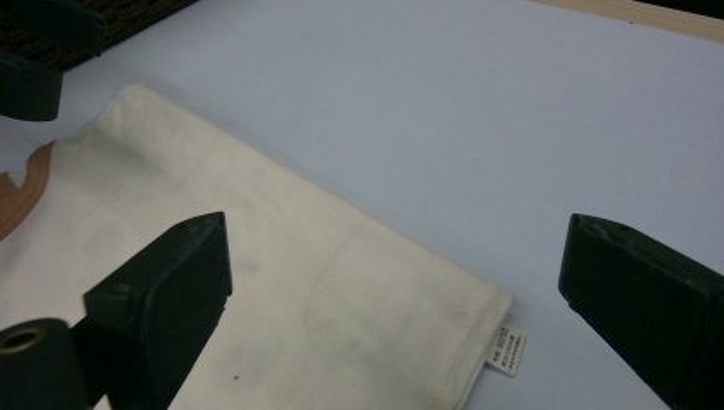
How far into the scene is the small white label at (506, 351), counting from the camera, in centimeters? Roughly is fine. I'd say 16 centimeters.
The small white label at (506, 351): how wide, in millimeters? Just about 14 millimeters.
